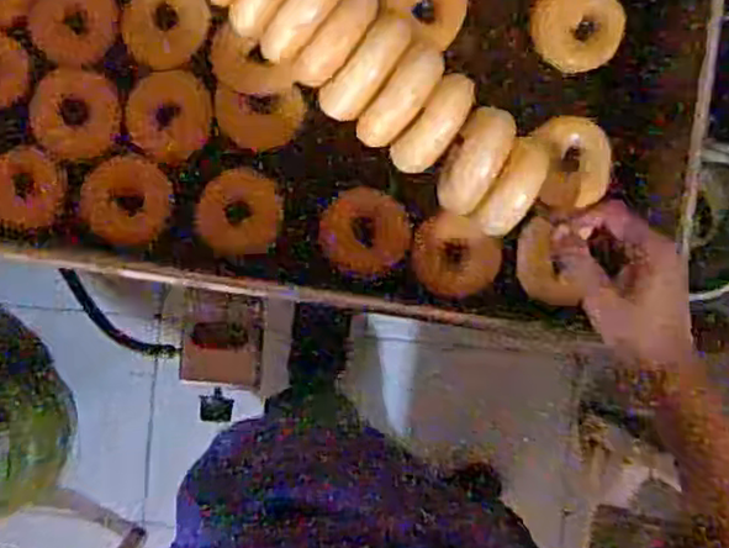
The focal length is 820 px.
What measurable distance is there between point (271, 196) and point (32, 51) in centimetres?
29.8

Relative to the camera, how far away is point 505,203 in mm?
658

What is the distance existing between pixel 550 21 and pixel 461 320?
1.035 ft

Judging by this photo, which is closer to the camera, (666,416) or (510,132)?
(510,132)

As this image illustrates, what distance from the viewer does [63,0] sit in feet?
2.710

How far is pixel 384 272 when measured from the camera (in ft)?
2.849

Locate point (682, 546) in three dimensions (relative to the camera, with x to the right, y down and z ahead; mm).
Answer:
(276, 236, 779)

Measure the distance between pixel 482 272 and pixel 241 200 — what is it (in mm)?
258

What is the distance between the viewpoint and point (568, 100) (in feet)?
2.829

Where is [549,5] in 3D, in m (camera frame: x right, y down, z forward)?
(0.184, -0.272, 0.842)

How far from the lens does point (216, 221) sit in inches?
33.64

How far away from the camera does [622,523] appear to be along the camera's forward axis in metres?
0.801

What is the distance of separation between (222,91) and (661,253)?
457 millimetres

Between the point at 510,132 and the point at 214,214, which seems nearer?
the point at 510,132

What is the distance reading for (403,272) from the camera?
0.865 meters

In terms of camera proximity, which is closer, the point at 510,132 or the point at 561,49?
the point at 510,132

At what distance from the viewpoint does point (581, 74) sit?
0.854 meters

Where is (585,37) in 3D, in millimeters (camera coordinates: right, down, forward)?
(219, -239, 844)

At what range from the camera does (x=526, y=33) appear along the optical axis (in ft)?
2.811

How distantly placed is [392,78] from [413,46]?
0.030 m

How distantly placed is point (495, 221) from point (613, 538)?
326 millimetres
